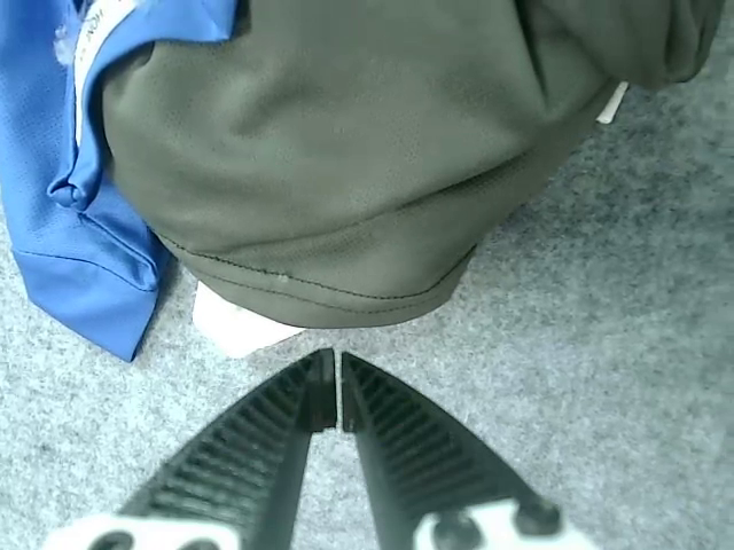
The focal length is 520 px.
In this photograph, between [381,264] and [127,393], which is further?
[127,393]

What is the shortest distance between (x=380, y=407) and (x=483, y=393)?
0.296 feet

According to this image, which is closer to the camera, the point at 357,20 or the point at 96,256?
the point at 357,20

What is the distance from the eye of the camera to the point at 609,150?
0.170 metres

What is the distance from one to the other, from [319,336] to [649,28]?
142 millimetres

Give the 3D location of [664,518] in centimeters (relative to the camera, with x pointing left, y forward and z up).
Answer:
(-10.7, 18.0, -8.6)

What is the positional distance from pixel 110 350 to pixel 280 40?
14.9 centimetres

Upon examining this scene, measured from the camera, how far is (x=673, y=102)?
163 millimetres

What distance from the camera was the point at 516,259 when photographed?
0.181 m

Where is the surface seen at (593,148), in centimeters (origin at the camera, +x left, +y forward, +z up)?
(-7.8, 17.1, 4.0)

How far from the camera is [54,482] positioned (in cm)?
24.0

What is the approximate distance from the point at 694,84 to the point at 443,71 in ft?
0.285

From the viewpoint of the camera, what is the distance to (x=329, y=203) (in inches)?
6.10

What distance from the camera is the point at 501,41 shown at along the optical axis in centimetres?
12.6

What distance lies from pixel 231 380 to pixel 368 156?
0.383 ft

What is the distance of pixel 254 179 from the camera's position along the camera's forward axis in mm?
154

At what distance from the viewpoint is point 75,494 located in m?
0.239

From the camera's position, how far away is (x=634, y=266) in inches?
6.83

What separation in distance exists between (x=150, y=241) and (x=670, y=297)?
18.6cm

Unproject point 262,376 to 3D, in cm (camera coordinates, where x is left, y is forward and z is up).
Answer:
(3.8, 21.1, -4.3)
